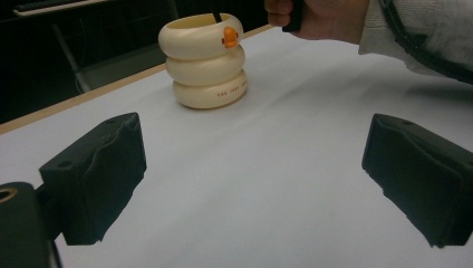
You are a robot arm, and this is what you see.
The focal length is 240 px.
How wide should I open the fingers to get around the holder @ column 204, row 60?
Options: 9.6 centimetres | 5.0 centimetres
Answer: 9.6 centimetres
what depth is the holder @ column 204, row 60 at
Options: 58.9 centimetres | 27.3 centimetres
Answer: 27.3 centimetres
